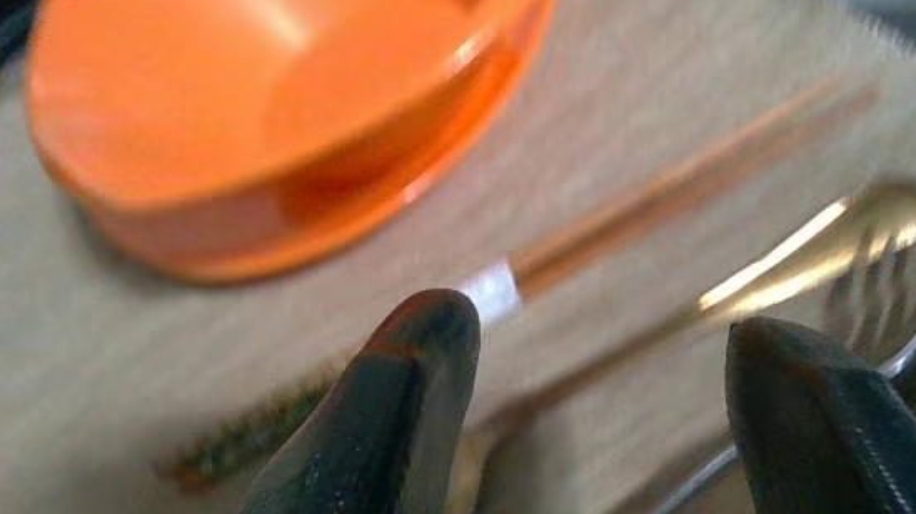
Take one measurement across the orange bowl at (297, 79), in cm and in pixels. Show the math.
Real span ≈ 16.2 cm
Endpoints: (29, 79), (518, 79)
Span in pixels = 518 − 29 = 489 px
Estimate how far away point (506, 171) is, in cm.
21.4
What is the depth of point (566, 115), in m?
0.221
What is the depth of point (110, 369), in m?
0.216
